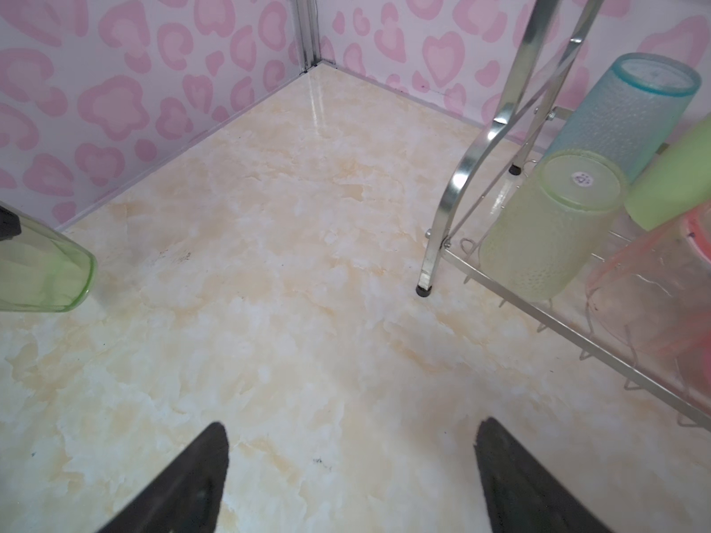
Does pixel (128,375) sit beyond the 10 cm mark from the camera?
yes
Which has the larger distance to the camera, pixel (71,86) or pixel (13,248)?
pixel (71,86)
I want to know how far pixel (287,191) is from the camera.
roughly 41.3 cm
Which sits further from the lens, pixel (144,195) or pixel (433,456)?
pixel (144,195)
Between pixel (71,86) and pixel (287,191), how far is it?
roughly 31.2 cm
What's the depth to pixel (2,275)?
roughly 22.1 cm
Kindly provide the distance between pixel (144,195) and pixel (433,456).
roughly 46.9 cm
